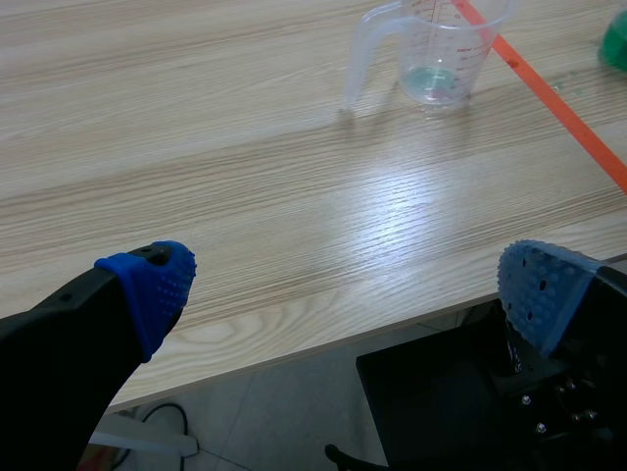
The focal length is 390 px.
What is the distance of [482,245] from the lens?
0.288 m

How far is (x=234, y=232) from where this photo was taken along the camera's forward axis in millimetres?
303

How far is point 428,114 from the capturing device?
1.186 feet

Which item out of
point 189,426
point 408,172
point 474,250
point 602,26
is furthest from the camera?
point 189,426

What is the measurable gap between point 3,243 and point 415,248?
32.8 cm

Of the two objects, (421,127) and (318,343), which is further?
(421,127)

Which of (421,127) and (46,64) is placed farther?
(46,64)

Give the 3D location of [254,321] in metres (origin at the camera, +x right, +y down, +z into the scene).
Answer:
(-0.043, 0.054, 0.266)

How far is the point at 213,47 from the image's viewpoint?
0.430 metres

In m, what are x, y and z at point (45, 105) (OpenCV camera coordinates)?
(-0.278, -0.141, 0.391)

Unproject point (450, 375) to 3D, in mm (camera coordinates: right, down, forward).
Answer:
(157, 156, 451)

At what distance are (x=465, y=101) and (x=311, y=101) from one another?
149mm

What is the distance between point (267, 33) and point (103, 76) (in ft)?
0.611

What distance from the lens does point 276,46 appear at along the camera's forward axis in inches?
16.73

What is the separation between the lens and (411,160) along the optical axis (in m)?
0.333

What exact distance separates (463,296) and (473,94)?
21.6cm

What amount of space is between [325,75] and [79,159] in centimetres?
25.1

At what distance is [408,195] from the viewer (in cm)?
31.4

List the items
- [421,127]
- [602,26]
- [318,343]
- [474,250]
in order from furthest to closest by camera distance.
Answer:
[602,26], [421,127], [474,250], [318,343]

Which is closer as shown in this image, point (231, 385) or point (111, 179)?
point (111, 179)

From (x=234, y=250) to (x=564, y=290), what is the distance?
0.790ft

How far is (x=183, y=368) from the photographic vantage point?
251mm

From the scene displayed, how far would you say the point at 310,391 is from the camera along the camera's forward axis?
86.9 centimetres
